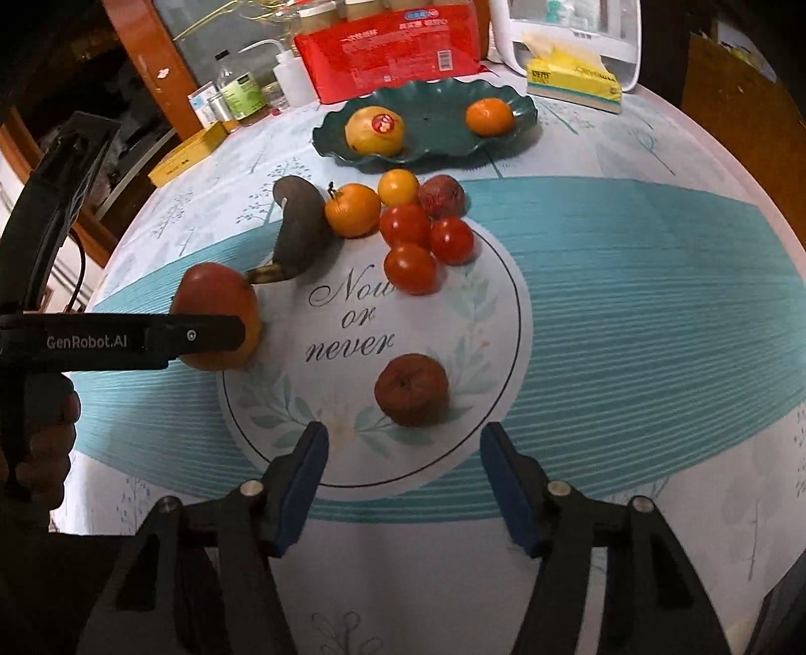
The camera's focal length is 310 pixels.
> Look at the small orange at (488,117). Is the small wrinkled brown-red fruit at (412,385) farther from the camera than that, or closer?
closer
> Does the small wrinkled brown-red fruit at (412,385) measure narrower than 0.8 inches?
No
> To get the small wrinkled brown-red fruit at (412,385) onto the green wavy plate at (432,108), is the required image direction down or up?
up
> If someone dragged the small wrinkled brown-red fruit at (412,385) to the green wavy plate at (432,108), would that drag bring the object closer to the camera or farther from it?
farther
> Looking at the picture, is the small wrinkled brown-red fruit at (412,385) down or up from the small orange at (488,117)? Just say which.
down
